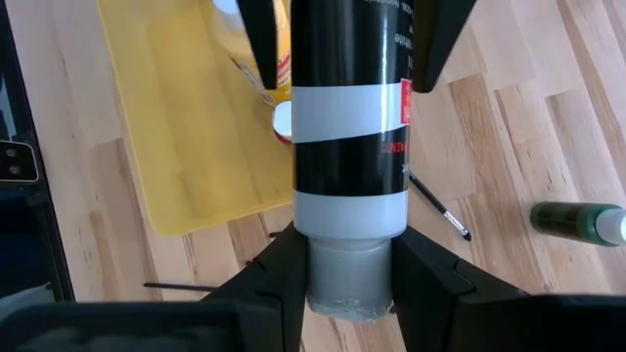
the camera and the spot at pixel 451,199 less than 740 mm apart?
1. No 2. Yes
2
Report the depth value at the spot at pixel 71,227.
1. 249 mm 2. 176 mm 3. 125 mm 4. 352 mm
4
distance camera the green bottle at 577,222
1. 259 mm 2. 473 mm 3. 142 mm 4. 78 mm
1
